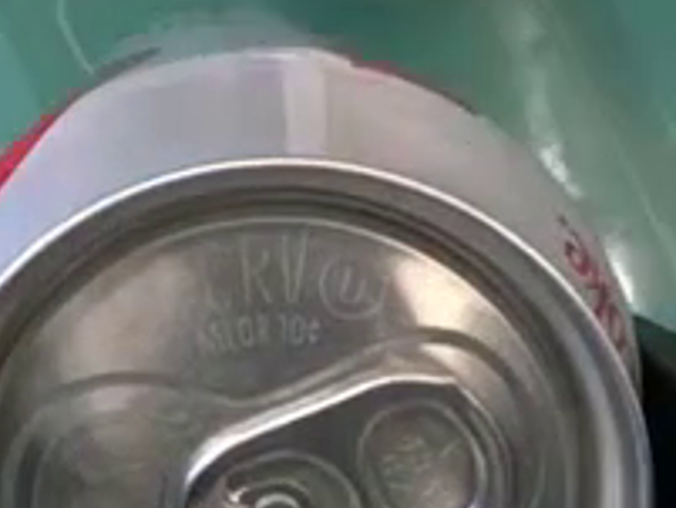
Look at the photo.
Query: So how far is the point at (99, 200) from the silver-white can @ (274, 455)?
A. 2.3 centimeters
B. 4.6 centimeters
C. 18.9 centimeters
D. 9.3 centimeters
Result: A
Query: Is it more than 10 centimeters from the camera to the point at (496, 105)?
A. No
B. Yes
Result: B
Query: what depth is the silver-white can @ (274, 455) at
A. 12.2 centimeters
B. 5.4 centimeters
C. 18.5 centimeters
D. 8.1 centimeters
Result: D
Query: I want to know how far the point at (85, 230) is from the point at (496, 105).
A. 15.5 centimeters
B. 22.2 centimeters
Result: B
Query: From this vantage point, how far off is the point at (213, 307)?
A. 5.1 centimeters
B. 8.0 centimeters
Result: B
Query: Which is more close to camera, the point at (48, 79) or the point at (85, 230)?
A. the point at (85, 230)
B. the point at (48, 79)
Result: A
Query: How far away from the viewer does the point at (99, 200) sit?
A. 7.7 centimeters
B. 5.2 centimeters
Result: A
